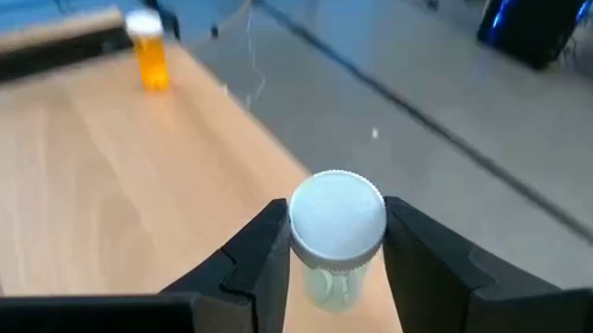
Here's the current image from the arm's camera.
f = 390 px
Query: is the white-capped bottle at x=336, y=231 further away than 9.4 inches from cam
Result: no
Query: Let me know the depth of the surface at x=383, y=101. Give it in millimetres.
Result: about 1965 millimetres
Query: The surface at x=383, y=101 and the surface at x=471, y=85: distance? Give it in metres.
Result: about 0.566 metres
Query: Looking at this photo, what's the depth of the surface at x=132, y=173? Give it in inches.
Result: about 10.9 inches
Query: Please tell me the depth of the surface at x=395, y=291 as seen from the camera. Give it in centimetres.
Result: about 9.1 centimetres
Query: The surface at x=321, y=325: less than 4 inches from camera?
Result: no
